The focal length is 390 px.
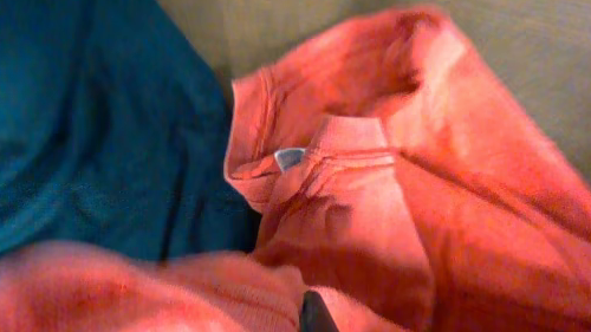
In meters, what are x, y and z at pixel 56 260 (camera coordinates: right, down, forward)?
(-0.127, 0.050, 0.202)

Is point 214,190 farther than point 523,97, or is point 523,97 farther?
point 523,97

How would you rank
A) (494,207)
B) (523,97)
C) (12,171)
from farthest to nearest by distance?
(523,97) > (494,207) > (12,171)

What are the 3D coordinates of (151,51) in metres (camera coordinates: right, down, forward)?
(-0.076, -0.060, 0.204)

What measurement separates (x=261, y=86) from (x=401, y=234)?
11.6 centimetres

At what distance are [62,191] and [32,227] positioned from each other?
0.024 meters

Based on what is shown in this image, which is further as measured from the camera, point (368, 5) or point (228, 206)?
point (368, 5)

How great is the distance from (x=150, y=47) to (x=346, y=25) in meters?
0.111

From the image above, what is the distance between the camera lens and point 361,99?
0.225 m

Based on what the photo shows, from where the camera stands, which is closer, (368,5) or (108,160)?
(108,160)

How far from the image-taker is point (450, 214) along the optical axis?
22.2cm

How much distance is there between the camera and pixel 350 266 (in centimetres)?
20.8

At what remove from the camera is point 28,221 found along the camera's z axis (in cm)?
20.2

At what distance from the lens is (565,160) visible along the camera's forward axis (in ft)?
0.808

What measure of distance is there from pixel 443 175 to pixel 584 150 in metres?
0.106

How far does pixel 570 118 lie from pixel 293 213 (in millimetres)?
194

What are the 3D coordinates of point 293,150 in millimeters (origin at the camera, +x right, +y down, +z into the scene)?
(-1, -8, 210)

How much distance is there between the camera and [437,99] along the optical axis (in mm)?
220

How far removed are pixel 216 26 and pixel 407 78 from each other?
116 mm

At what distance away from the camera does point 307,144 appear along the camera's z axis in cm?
21.7

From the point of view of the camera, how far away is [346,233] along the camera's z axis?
0.208 metres

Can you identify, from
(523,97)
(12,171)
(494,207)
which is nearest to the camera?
(12,171)

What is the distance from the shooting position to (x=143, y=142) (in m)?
0.208
